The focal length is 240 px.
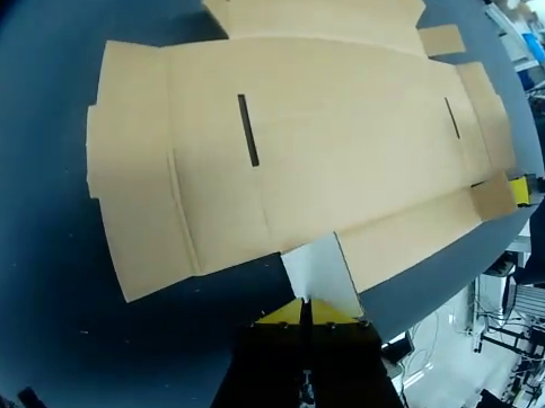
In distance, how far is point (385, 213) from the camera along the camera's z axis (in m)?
0.14

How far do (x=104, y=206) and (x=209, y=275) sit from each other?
0.236 feet

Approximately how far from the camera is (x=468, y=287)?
3.780 feet

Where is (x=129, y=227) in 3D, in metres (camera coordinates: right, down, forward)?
(-0.078, 0.011, 0.111)

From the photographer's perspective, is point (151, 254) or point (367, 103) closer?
point (151, 254)

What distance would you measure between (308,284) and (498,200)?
20.8 centimetres

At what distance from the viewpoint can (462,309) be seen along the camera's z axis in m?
1.14

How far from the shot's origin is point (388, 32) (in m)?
0.16

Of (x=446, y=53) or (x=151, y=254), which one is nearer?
(x=151, y=254)

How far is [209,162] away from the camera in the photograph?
0.12m

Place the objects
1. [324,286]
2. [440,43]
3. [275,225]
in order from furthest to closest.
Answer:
[440,43], [275,225], [324,286]

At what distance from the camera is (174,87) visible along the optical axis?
119mm

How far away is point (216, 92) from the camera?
12.5 cm

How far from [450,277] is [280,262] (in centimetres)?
15.8

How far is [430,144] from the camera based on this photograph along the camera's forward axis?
0.16 m

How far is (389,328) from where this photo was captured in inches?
5.57

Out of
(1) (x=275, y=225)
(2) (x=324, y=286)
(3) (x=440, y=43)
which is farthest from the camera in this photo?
(3) (x=440, y=43)

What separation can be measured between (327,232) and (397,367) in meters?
0.95

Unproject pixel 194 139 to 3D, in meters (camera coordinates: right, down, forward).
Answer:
(-0.043, -0.035, 0.121)

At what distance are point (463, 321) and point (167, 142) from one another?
1953mm

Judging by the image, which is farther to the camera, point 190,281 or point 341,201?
point 341,201

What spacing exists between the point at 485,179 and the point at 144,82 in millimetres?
314

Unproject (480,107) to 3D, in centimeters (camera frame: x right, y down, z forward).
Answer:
(22.4, -11.5, 17.2)
